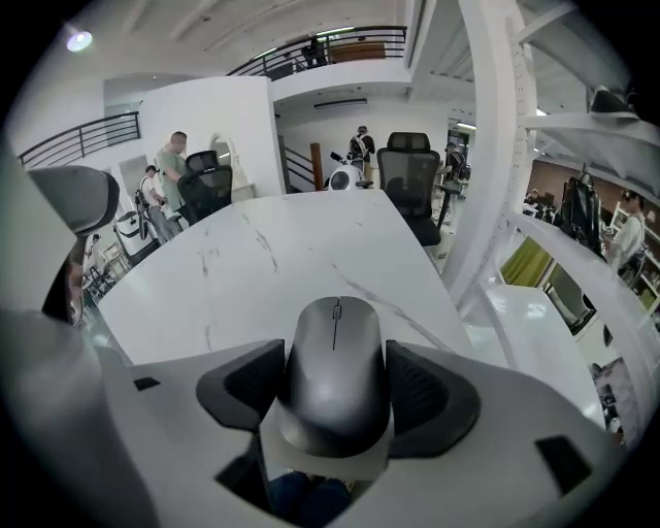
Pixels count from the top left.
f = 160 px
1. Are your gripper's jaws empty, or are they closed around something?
They are closed around a grey computer mouse.
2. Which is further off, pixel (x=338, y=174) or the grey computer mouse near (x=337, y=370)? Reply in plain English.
Farther: pixel (x=338, y=174)
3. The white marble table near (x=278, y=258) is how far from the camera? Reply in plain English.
I'd say 22 cm.
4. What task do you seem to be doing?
Picking up or placing a computer mouse.
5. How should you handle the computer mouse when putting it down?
Keep a gentle grip, lower it with its buttons facing up, and release it only once it rests flat on the table.
